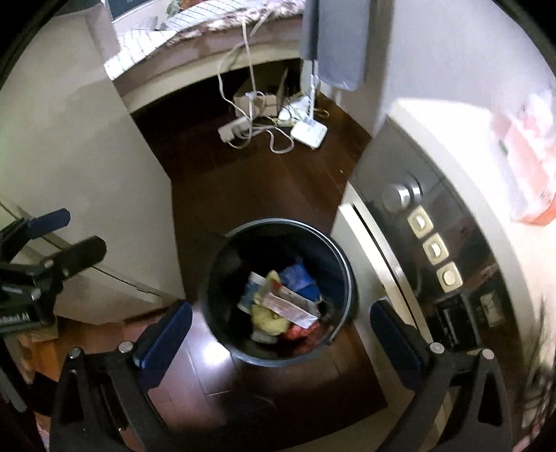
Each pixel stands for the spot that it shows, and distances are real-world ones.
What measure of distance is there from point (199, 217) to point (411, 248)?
2.012 feet

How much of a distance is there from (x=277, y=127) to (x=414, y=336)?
2.957 feet

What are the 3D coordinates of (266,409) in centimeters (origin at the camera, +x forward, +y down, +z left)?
(41.8, 43.8, 3.7)

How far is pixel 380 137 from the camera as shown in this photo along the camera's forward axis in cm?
20.8

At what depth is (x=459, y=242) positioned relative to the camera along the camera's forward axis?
14.9 cm

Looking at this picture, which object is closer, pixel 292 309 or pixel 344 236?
pixel 344 236

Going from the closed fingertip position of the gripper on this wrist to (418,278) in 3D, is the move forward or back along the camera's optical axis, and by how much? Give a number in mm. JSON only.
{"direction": "forward", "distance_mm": 77}

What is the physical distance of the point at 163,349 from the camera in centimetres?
7.4

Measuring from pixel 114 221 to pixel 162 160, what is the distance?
0.605 meters

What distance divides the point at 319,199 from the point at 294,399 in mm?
589

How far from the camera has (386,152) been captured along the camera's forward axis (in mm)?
207

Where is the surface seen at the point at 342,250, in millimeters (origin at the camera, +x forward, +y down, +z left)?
(331, 17, -99)

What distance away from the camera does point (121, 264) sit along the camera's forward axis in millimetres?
309

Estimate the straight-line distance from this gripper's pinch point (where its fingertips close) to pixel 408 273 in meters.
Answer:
0.179

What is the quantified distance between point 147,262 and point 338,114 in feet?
2.908

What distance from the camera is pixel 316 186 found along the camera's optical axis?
0.680m

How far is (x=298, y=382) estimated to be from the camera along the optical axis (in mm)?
449

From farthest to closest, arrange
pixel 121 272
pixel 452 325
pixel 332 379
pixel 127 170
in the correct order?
pixel 332 379
pixel 127 170
pixel 121 272
pixel 452 325

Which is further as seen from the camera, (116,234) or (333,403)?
(333,403)

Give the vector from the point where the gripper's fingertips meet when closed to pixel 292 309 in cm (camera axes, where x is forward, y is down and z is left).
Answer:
(24.7, 9.1, -2.1)

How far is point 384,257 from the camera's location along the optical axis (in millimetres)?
267

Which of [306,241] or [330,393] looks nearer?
[306,241]

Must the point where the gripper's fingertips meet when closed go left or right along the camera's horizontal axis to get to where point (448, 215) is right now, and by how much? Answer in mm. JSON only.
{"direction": "right", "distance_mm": 161}

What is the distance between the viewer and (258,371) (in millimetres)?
463

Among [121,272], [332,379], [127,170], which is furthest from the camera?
[332,379]

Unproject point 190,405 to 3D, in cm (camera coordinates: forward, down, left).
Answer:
(41.9, 46.4, 25.4)

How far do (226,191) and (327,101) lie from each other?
63.2 cm
